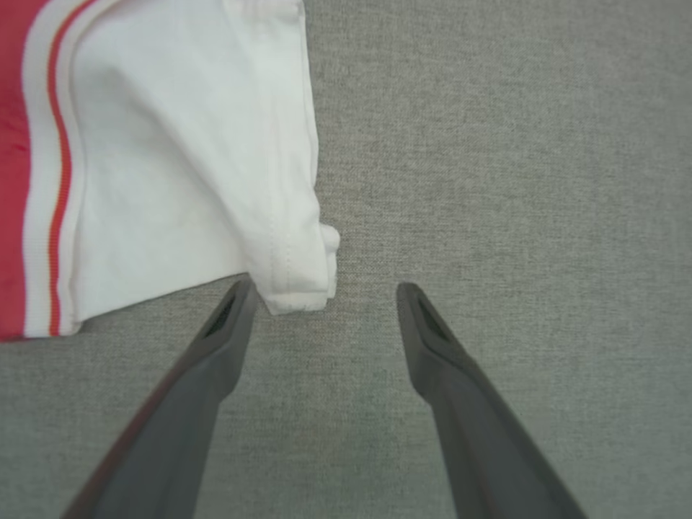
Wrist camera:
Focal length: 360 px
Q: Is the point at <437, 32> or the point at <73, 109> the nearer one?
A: the point at <73, 109>
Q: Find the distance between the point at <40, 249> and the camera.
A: 10.6 cm
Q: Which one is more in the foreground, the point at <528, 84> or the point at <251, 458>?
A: the point at <251, 458>
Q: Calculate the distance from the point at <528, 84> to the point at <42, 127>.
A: 18.9 cm
